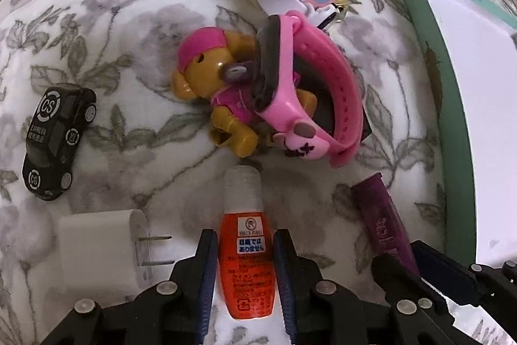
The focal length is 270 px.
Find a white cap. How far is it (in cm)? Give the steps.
Position in the image: (242, 180)
Edge pixels: (241, 164), (244, 212)
Apparent size = √((244 − 241)² + (212 − 164)²) = 48 px
Actual size ≈ 2.4 cm
Distance from the camera = focal length × actual size ÷ apparent size = 270 × 2.4 ÷ 48 = 13.5 cm
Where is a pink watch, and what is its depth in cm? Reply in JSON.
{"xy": [286, 35], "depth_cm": 9.2}
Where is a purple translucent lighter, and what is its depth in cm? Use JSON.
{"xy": [371, 198], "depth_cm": 13.4}
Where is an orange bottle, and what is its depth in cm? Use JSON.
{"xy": [247, 276], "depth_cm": 11.4}
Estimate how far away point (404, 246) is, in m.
0.121
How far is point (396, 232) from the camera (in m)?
0.123
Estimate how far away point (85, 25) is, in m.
0.163
